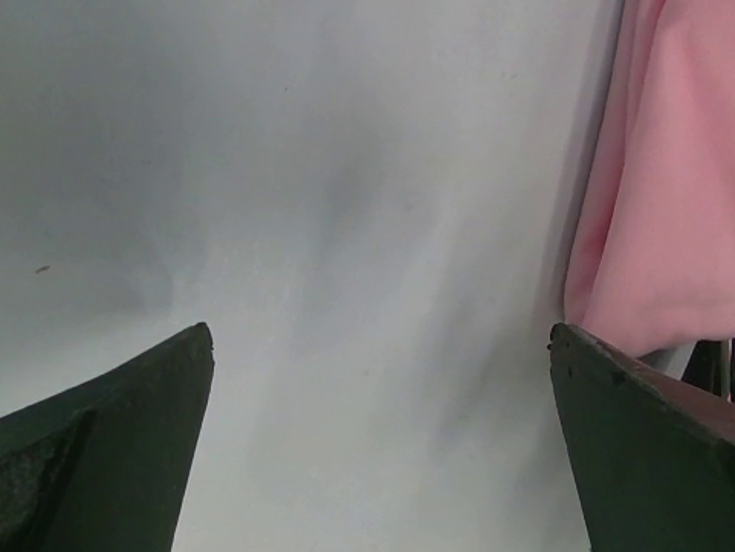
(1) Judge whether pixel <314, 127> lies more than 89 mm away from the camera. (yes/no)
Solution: yes
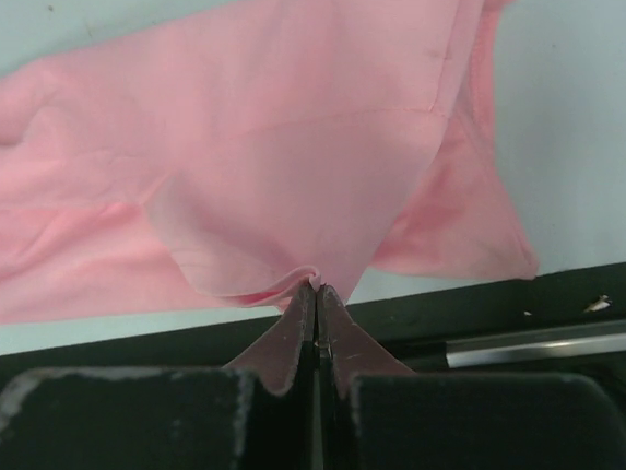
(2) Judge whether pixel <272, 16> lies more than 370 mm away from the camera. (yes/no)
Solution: no
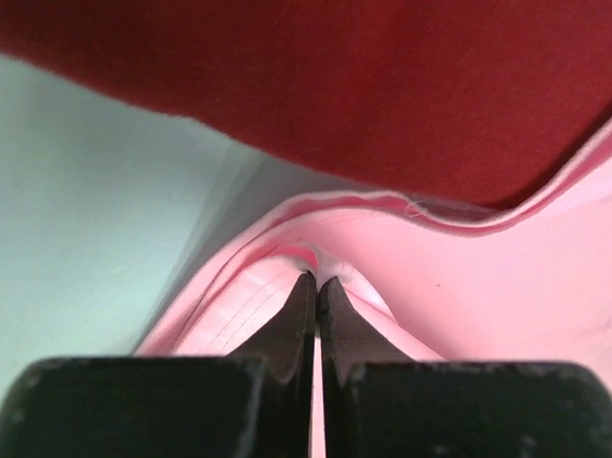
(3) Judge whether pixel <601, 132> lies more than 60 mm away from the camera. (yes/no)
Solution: yes
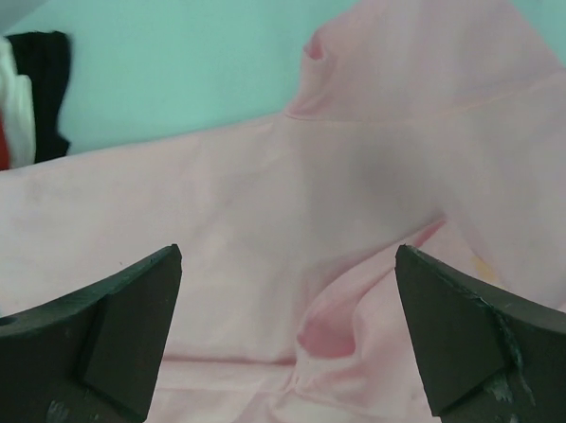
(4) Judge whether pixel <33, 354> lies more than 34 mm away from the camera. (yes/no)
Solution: yes
